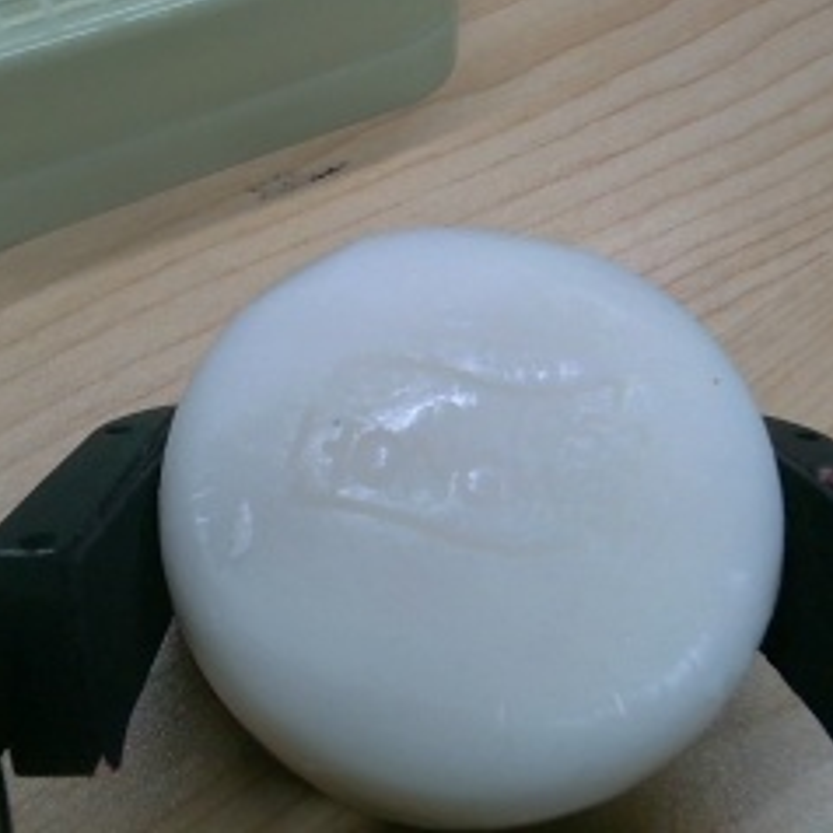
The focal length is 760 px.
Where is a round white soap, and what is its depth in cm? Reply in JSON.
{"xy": [470, 505], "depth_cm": 7.1}
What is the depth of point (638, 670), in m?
0.07
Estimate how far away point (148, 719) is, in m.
0.10
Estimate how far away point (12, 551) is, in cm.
6.4
